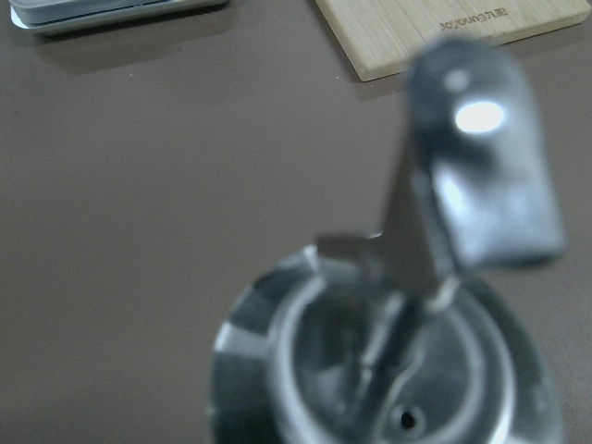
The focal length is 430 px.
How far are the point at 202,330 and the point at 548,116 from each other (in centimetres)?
33.1

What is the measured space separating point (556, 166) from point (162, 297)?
318 millimetres

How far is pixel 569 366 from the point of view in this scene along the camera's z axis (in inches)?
10.81

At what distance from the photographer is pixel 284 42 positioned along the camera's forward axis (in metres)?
0.394

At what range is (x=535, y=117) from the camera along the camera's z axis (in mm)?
359

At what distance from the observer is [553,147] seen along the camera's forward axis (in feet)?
1.148

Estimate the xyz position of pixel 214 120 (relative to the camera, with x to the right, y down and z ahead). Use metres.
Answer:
(-0.069, -0.083, 0.354)

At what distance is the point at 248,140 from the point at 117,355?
0.184m

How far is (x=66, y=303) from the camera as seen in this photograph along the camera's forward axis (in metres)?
0.284

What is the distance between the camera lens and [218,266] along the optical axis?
0.298 metres

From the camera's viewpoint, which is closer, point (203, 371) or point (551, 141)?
point (203, 371)

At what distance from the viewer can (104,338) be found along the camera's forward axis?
0.276 meters

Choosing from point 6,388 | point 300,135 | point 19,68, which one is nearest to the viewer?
point 6,388

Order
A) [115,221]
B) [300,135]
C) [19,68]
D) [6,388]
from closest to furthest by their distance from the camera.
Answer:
[6,388] < [115,221] < [300,135] < [19,68]

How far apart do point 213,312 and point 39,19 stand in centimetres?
29.5

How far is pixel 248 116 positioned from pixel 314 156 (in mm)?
68

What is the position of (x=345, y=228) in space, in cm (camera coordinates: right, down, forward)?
(3.5, 0.5, 31.4)

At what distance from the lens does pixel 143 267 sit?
0.297 meters

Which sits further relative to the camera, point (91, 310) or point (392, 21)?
point (392, 21)

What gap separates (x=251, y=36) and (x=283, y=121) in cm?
10.3

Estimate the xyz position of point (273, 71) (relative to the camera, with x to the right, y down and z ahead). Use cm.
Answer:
(-2.1, -13.2, 37.9)

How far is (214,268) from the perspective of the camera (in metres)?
0.298

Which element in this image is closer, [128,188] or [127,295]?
[127,295]
